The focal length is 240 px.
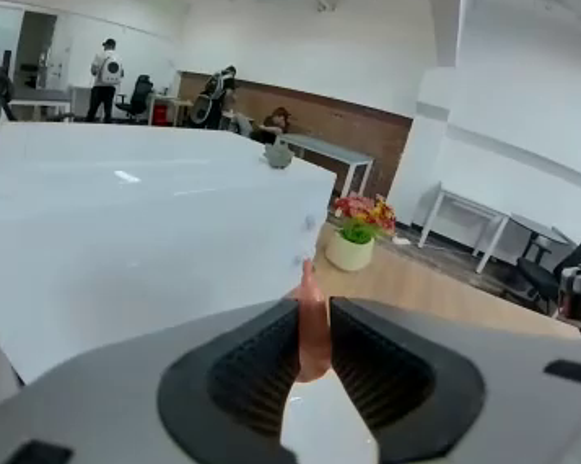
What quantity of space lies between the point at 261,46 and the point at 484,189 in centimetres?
409.6

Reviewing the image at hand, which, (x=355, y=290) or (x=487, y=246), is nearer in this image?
(x=355, y=290)

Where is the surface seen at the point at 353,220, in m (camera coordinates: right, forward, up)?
(0.150, 0.573, 0.024)

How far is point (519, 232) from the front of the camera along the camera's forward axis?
91.76 inches

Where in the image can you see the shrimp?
(308, 329)

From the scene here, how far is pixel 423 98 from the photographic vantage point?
7.530 ft

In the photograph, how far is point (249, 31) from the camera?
3421 mm

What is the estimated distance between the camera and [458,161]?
2.529 meters

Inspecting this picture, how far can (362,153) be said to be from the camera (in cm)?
325.4

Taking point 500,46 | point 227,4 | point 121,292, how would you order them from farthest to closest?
point 227,4
point 500,46
point 121,292

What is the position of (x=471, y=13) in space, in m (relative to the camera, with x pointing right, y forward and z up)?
(2.198, 1.744, 2.526)

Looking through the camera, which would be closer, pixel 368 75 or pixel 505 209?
pixel 505 209

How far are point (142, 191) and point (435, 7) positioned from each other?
2070 millimetres

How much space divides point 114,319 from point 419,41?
12.140ft

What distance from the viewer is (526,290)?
2.092m

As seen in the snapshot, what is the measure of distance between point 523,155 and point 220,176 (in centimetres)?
342.7

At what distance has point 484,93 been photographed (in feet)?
6.796

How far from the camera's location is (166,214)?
19.3cm
